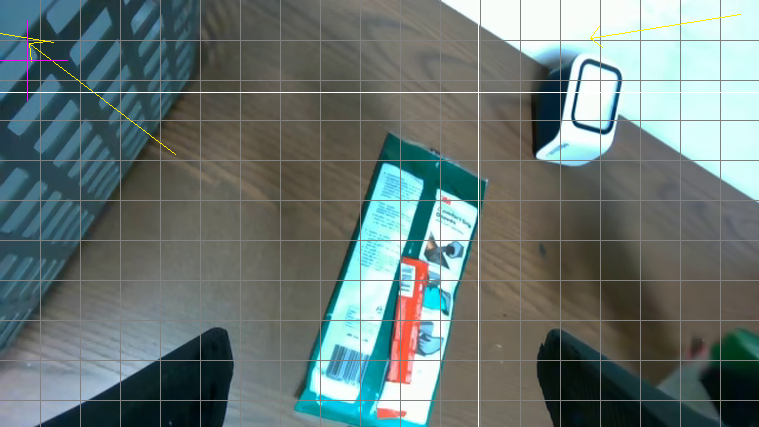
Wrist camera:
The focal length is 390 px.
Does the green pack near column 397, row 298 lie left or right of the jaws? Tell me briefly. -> Going by the photo, right.
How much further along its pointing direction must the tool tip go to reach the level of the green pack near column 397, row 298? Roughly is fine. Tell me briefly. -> Around 24 centimetres forward.
